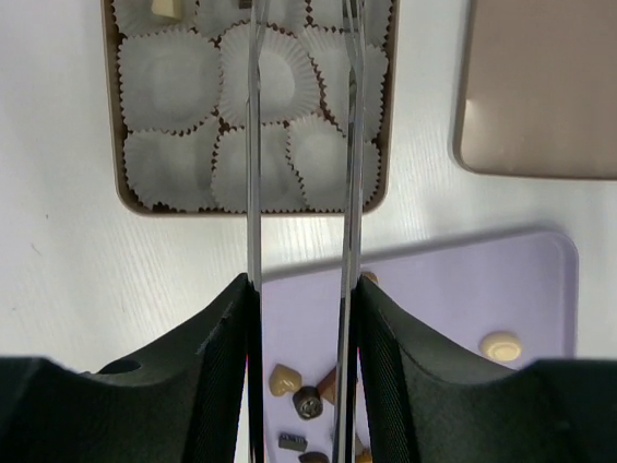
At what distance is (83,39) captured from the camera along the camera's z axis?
30.7cm

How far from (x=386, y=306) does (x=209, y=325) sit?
45 millimetres

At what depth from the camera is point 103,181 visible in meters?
0.331

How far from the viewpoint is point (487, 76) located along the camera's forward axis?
34.5cm

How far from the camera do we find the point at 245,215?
0.311 meters

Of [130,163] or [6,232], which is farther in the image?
[6,232]

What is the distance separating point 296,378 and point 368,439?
9.2 cm

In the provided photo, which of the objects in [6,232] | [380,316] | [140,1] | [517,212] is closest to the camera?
[380,316]

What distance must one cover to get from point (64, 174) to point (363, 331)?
0.301 m

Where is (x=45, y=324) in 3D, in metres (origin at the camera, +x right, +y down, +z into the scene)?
(-0.218, 0.077, 0.353)

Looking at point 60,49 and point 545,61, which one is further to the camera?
point 545,61

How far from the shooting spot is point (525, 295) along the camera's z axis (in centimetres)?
39.5

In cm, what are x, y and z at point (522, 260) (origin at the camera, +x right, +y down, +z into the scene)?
(19.5, 2.6, 38.6)

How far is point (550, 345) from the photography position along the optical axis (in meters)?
0.410

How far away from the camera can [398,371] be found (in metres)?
0.077

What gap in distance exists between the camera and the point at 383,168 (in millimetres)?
312

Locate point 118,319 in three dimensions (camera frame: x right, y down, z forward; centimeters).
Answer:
(-15.9, 7.4, 35.9)

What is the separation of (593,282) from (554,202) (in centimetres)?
9.4

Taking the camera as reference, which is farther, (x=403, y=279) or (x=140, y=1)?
(x=403, y=279)

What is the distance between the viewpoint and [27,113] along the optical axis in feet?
1.029

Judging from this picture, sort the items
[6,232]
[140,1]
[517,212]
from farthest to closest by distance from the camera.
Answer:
[517,212]
[6,232]
[140,1]

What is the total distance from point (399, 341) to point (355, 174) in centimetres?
24.6

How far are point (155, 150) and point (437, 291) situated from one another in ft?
0.862
